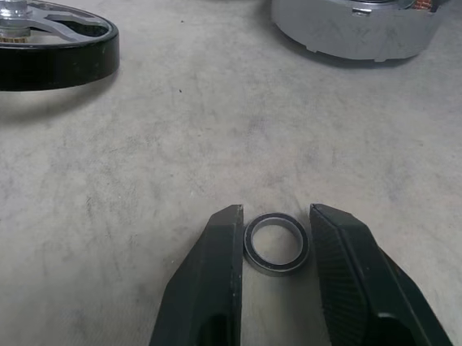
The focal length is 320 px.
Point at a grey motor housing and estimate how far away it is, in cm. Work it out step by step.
Location: (343, 23)
Edge pixels: (278, 26), (438, 26)
Apparent span = 438 - 278 = 160 px
True span ~ 7.9 cm
Distance from the camera = focal length * true span / apparent span = 320 * 7.9 / 160 = 15.8 cm
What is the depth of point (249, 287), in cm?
8.8
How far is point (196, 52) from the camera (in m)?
0.162
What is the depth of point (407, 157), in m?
0.124
